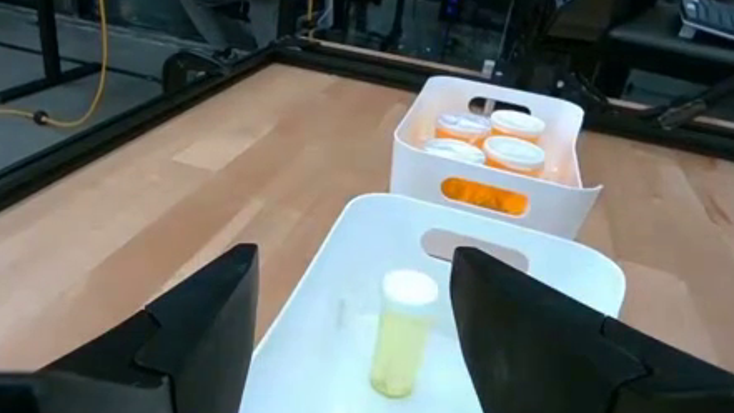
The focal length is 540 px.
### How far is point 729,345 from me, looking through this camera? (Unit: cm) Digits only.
38

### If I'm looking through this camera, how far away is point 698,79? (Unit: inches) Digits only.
40

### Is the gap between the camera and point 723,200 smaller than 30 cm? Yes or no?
no

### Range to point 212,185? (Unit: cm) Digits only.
44

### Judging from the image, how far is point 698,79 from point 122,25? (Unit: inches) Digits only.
144

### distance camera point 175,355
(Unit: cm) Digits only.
6

